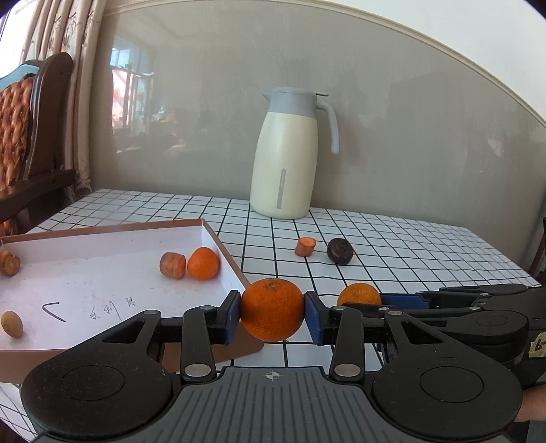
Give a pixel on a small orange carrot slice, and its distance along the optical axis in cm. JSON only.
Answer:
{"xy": [305, 246], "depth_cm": 37.7}

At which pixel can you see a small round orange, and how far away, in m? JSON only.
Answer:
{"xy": [203, 263], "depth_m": 0.279}

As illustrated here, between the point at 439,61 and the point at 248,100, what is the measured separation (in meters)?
0.580

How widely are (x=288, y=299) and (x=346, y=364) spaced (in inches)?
2.67

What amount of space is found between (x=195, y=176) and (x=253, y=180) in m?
0.183

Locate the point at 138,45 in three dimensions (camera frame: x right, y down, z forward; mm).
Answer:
(-354, -502, 460)

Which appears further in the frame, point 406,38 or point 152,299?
point 406,38

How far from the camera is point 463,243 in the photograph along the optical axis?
54.2 centimetres

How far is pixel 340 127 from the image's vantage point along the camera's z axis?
1.906 ft

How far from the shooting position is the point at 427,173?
0.631m

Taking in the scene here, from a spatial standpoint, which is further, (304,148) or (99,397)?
(304,148)

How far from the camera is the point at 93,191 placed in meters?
0.609

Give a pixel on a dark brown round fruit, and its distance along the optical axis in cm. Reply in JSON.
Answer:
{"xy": [339, 251], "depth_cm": 37.1}

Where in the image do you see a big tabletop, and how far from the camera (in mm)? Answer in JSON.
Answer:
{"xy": [392, 238], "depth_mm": 507}

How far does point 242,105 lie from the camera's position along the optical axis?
1.816 ft

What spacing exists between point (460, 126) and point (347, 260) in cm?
62.7

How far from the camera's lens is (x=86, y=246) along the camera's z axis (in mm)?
280

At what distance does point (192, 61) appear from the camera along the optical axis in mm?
499

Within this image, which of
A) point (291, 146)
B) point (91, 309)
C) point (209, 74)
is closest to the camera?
point (91, 309)

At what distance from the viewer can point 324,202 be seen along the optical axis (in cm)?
65.3

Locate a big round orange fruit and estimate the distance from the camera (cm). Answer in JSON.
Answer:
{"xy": [272, 309], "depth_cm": 12.7}

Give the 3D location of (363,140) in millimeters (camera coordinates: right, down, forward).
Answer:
(232, -245, 595)

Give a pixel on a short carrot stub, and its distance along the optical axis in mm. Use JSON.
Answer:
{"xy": [173, 264], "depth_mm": 276}
